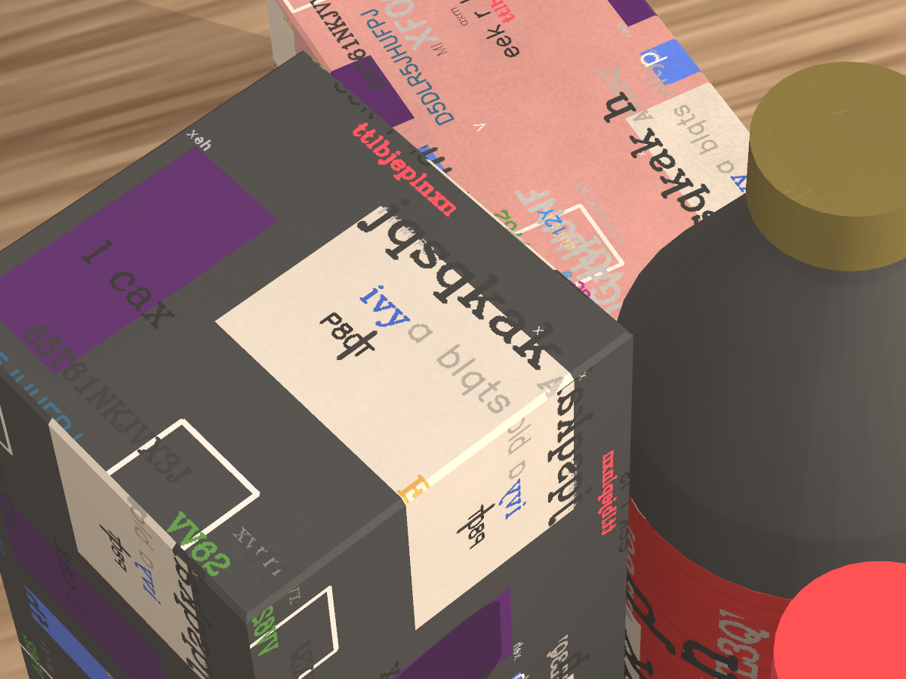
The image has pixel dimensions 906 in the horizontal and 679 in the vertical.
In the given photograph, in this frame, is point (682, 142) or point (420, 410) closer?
point (420, 410)

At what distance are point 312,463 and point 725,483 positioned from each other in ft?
0.323

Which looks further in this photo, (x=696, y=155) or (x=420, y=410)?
(x=696, y=155)

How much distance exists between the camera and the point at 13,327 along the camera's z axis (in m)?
0.429

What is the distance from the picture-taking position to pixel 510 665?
0.466 metres

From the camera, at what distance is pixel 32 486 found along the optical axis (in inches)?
17.50

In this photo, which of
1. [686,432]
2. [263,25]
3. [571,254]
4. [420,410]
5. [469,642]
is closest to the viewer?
[420,410]

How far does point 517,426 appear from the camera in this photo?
1.374 ft

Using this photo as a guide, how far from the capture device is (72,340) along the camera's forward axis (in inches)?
16.81

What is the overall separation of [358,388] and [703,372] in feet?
0.281

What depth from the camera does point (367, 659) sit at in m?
0.431

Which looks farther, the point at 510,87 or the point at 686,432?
the point at 510,87

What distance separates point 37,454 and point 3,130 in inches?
11.44

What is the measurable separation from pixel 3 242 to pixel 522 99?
0.142 metres

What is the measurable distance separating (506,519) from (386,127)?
0.195 ft

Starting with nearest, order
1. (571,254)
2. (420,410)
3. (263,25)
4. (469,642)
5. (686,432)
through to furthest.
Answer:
1. (420,410)
2. (469,642)
3. (686,432)
4. (571,254)
5. (263,25)

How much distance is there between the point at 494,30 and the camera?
0.622 m

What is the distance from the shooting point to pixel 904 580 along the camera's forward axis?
0.426m

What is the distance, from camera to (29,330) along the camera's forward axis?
0.428m

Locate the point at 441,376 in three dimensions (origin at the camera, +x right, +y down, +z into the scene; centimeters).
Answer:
(-0.2, 0.5, 42.2)

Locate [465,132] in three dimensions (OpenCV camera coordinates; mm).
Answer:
(2, -40, 606)

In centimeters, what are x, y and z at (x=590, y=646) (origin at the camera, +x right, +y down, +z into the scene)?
(2.1, 4.7, 48.2)

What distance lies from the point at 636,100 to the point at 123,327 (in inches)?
8.02
